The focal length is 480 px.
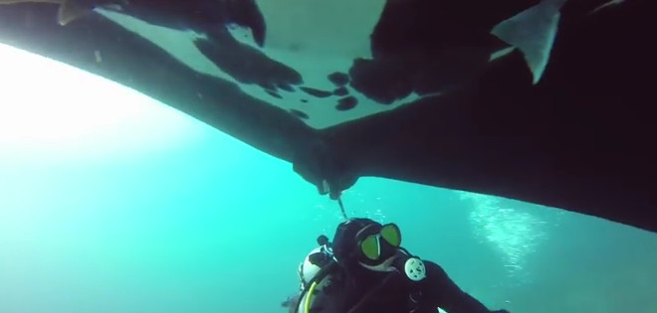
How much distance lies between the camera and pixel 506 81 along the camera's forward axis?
2.83m

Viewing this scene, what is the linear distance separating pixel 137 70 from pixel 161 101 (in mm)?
395

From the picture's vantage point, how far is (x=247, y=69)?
287 cm

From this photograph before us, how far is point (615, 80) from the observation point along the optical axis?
2.71 m

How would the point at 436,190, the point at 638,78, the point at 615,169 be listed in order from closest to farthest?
the point at 638,78, the point at 615,169, the point at 436,190

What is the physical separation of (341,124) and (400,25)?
122 cm

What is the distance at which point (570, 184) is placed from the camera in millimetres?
3518

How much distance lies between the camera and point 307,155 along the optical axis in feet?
12.8

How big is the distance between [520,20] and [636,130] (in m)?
1.33

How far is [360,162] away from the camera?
12.7 feet

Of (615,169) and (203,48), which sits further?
(615,169)

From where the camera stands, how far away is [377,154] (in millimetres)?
3732

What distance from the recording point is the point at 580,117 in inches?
118

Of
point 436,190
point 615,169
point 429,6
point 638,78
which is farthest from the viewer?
point 436,190

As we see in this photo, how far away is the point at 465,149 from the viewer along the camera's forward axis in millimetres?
3406

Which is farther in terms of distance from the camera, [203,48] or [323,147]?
[323,147]

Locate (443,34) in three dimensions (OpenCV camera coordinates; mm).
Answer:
(573, -610, 2404)

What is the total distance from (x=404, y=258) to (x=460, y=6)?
128cm

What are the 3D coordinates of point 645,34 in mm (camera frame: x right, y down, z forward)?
(1588, -613, 2416)

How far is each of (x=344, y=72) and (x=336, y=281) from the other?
118 centimetres

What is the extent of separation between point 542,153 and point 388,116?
109 centimetres

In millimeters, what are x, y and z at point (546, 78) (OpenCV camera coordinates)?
(1239, -448, 2748)
